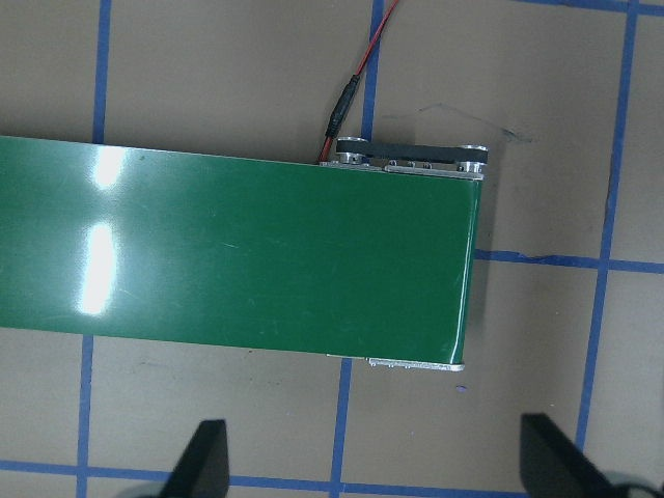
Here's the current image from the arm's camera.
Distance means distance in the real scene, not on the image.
### What is the distance between pixel (274, 95) and pixel (61, 433), measured point to point? Reply in plain English.
Roughly 37.7cm in a straight line.

### What's the z-distance of pixel (146, 47) from the camera? Reply in plain English.
42.7cm from the camera.

### What's the depth of pixel (17, 276) in this frame? Reply in plain English.
I'd estimate 38.2cm.

### Pixel (537, 272) is how far from the camera? Reply in plain English.
Approximately 45.9cm.

### So how far away from us is pixel (61, 433) in this picture? Reply in plain English.
That's 45.6cm.

### the depth at pixel (274, 95)? Reply in plain English.
The camera is 43.5cm from pixel (274, 95).

